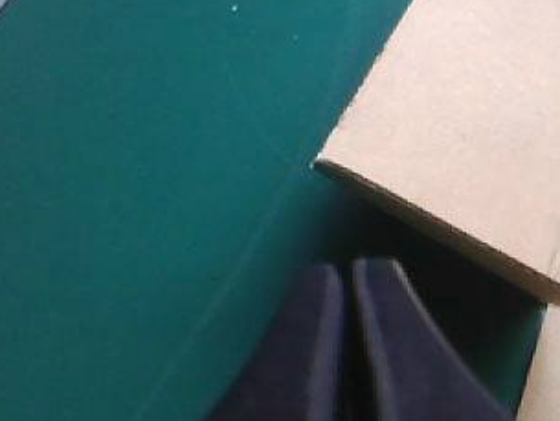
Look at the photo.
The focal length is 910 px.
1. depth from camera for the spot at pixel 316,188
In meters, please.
0.383 meters
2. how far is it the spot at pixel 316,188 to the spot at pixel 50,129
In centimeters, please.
13.4 centimeters
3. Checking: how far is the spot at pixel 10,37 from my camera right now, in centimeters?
48.9 centimeters
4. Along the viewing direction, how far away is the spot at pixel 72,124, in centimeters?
43.2 centimeters
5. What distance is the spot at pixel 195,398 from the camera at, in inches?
12.7 inches
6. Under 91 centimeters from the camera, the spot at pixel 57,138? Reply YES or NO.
YES
